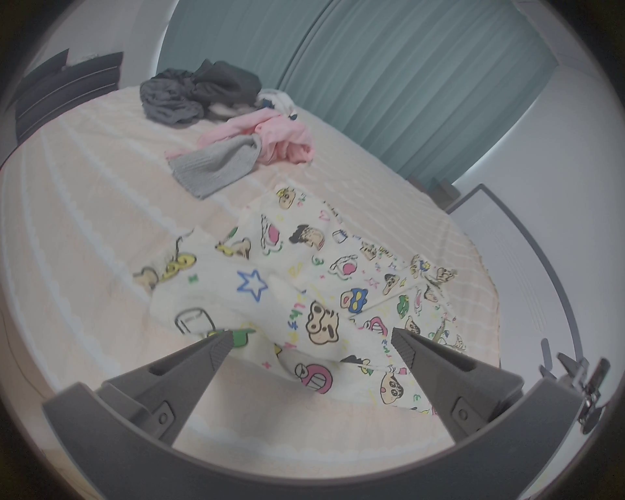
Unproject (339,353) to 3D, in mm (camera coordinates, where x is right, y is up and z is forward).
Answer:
(30, -114, 168)

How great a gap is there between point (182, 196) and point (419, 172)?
5.925 feet

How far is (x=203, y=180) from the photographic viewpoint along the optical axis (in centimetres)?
21.9

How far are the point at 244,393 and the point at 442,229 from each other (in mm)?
924

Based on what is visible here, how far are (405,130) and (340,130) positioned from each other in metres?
0.538

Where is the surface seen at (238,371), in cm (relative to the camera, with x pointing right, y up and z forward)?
(-6.5, -10.8, 12.2)

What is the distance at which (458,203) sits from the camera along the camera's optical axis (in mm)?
1105

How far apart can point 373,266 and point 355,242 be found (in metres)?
0.056

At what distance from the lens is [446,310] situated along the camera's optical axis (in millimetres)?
340

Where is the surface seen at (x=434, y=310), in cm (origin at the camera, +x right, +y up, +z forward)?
(27.8, -13.9, 32.0)

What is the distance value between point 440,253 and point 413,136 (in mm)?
1140

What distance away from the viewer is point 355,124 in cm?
114.9

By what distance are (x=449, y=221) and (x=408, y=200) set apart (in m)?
0.261

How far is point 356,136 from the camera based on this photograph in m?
1.220

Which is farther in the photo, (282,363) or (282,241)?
(282,241)

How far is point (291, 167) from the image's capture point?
0.370 m

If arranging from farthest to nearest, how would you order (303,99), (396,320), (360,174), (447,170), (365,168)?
1. (447,170)
2. (303,99)
3. (365,168)
4. (360,174)
5. (396,320)

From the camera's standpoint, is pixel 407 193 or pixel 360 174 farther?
pixel 407 193

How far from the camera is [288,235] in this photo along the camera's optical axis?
23.4 cm

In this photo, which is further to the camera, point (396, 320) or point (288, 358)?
point (396, 320)

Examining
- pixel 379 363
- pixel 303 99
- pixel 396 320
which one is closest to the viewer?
pixel 379 363

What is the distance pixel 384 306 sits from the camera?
0.247 m

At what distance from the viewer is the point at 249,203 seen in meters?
0.235
